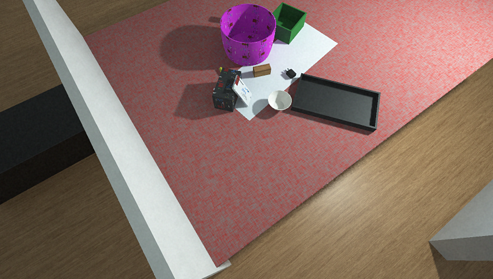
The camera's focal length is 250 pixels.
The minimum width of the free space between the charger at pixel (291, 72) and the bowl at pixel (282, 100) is 10.3 cm.
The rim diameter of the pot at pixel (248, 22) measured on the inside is 22.4 cm.
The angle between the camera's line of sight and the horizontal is 65 deg.
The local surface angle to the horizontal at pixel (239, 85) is 61 deg.
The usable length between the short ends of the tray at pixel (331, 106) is 31.4 cm.
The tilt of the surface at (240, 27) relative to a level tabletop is 81 deg.
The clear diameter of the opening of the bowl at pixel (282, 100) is 9.0 cm.
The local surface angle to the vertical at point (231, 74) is 90 deg.
